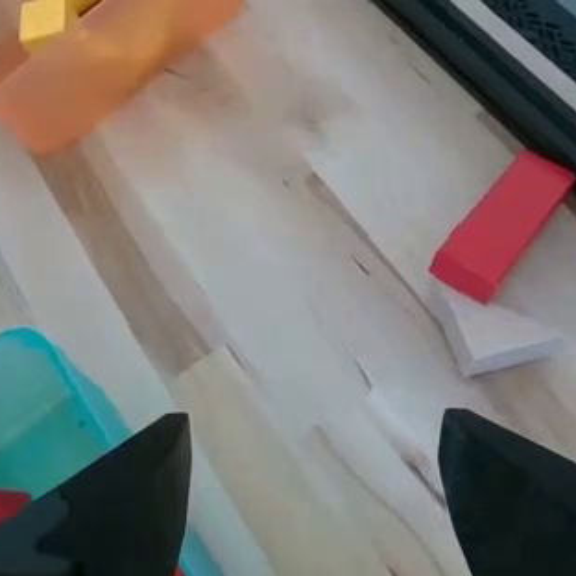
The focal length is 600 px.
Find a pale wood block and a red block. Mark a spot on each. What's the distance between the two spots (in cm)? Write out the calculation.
Pale wood block: at (497, 338), depth ≈ 25.4 cm
Red block: at (477, 257), depth ≈ 25.6 cm
Gap across the image ≈ 3.6 cm
Depth gap = 25.6 - 25.4 = 0.2 cm
Distance = √(gap across the image² + depth gap²) = √(3.6² + 0.2²) = 3.6 cm
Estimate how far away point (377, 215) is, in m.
0.315
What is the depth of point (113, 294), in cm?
32.9
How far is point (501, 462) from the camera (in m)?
0.082
